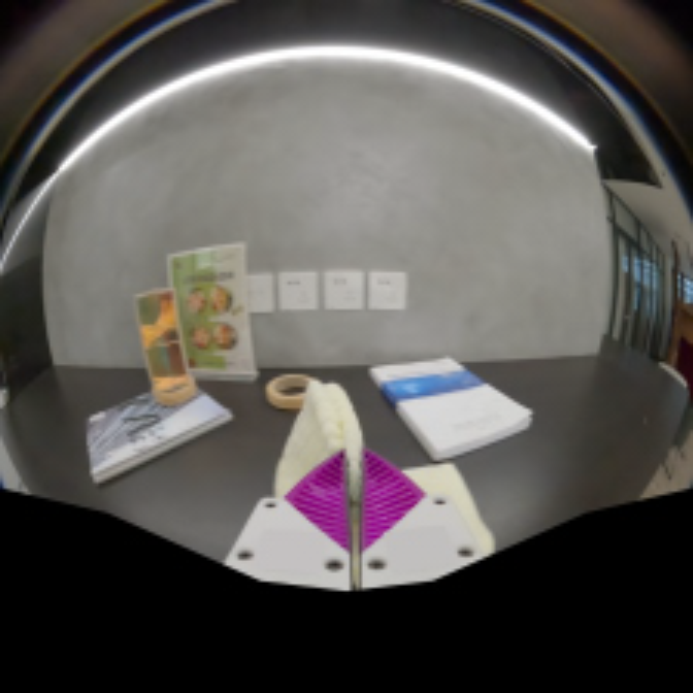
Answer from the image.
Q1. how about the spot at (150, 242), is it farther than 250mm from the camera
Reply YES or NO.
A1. YES.

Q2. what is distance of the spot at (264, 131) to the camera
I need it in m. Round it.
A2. 0.47m.

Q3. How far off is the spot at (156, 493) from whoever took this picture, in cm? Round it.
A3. 25cm.

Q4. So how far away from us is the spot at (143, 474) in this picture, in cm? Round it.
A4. 28cm.

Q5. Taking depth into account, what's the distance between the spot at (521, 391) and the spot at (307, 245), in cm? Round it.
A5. 59cm.

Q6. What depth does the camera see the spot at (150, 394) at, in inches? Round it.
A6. 19in.

